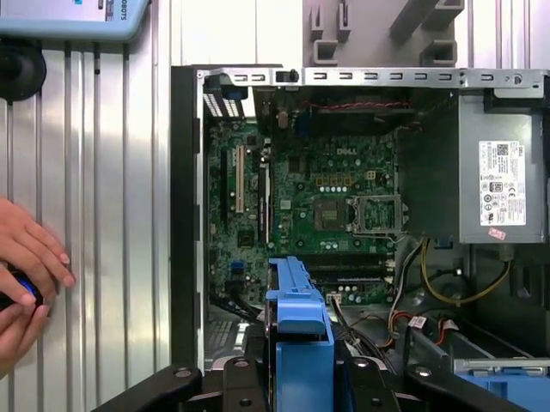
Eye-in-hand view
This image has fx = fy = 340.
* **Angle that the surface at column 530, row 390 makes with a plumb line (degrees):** 82
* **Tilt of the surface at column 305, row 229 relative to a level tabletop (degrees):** 0
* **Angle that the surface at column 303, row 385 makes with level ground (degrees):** 3
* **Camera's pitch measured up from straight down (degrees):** 1
